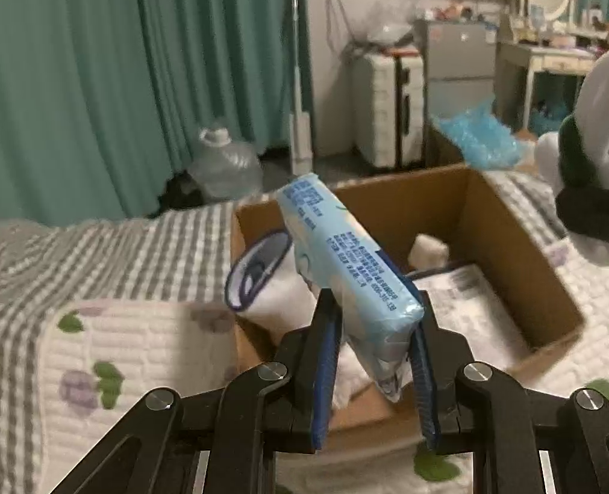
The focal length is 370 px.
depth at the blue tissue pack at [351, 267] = 3.9 in.
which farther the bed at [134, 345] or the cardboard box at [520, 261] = The bed.
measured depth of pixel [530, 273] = 8.7 in.
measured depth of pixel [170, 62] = 62.8 in.
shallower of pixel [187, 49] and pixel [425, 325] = Pixel [425, 325].
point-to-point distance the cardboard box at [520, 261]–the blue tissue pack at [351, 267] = 7.5 in.
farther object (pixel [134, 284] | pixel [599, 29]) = Pixel [599, 29].
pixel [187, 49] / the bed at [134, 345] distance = 68.5 in.
